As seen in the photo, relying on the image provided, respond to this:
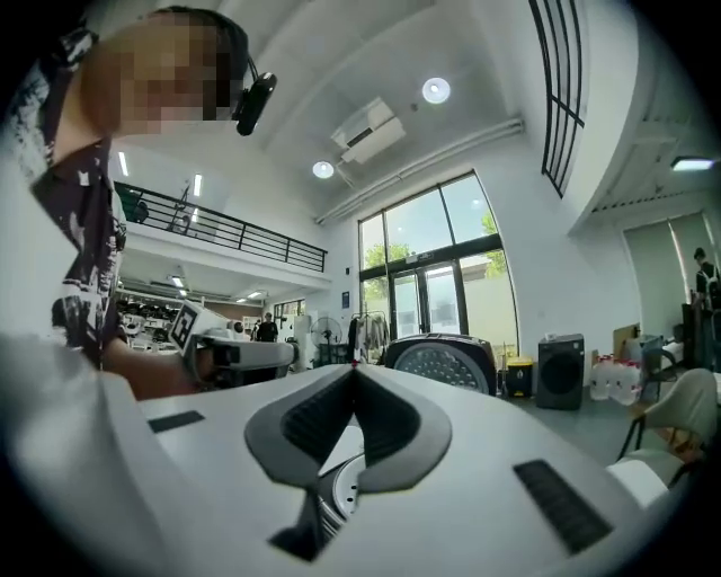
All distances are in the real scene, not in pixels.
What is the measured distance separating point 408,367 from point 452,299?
10.965 ft

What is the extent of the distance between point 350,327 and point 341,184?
4.625 m

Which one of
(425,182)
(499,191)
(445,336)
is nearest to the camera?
(445,336)

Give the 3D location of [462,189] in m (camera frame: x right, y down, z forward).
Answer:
(2.442, -2.187, 3.319)

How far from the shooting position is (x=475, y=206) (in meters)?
3.079

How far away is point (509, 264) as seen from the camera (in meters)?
2.384

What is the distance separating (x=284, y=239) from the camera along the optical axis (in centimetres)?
468.1

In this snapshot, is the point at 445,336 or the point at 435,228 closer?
the point at 445,336

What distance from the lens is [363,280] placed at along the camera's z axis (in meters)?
4.773

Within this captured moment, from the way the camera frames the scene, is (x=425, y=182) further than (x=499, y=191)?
Yes

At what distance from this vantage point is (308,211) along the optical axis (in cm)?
552.7

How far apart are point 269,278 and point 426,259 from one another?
3.665 metres

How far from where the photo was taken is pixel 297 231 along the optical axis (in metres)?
5.106

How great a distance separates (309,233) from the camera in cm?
541.0

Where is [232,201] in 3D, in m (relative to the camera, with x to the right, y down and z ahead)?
(-3.454, -2.263, 3.788)

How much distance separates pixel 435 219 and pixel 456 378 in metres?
4.157

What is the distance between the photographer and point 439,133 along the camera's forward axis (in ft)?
10.655
